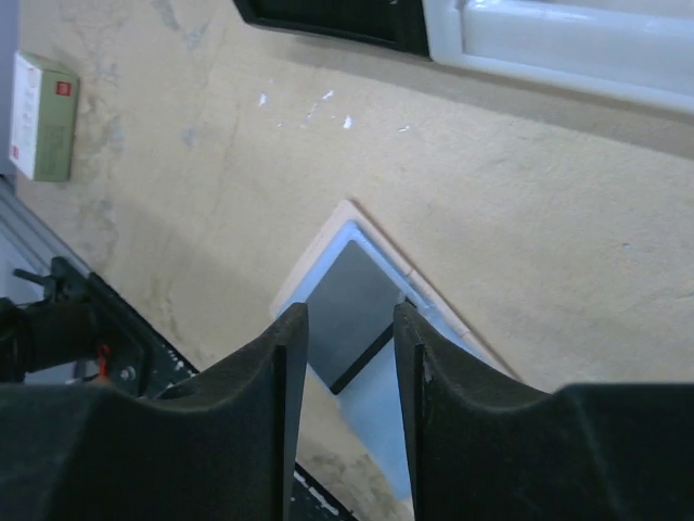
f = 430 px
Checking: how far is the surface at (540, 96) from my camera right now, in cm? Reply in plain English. The distance between the lens and the surface at (540, 96) is 18.3 centimeters.
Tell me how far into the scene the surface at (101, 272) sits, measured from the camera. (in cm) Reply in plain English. The camera sees the surface at (101, 272) at a depth of 44.0 centimeters.
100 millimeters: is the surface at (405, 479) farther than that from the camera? Yes
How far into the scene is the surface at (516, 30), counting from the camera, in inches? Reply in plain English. The camera sees the surface at (516, 30) at a depth of 5.8 inches.
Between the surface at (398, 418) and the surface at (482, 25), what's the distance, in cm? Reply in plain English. The vector from the surface at (398, 418) to the surface at (482, 25) has a length of 19.6 centimeters.
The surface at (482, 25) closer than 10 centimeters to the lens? No
